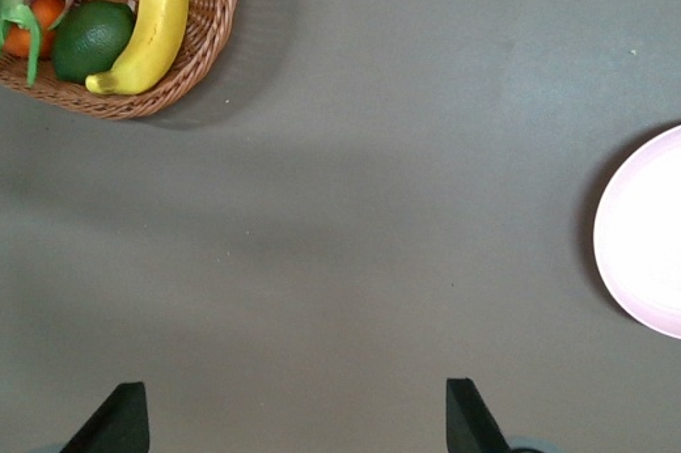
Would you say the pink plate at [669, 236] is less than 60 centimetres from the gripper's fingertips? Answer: yes
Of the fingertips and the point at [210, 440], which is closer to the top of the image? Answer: the fingertips
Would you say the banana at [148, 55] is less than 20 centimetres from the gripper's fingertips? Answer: no
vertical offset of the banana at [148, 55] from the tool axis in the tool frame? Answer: up: 15.8 centimetres
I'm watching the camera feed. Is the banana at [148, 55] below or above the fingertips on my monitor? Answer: above
